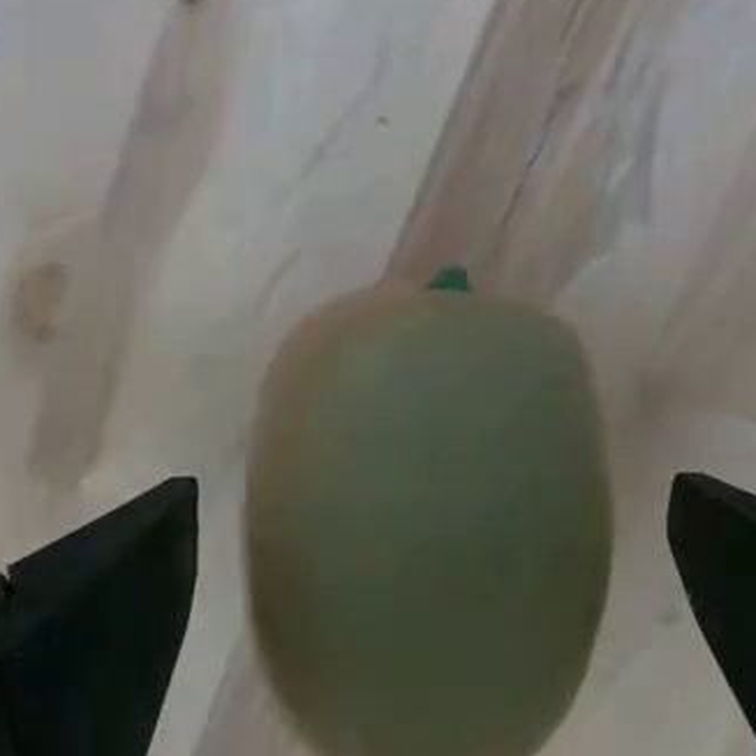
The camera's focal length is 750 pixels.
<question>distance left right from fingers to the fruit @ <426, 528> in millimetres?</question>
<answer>Left: 2 mm</answer>
